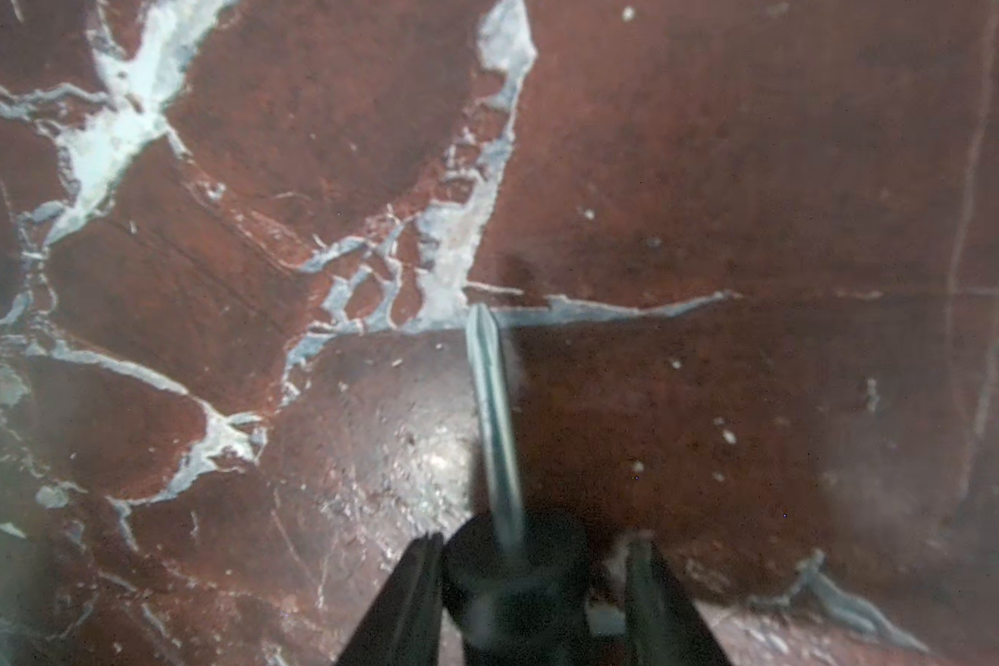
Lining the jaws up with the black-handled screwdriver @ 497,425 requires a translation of 0.6 cm left and 2.7 cm up.
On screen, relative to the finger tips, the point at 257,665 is lower.
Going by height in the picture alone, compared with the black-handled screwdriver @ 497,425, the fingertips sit lower.
